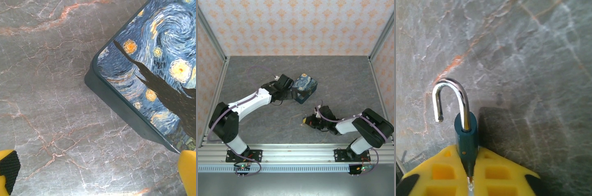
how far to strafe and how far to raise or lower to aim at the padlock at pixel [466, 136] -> The offset is 0.1 inches left and 0.9 inches up.
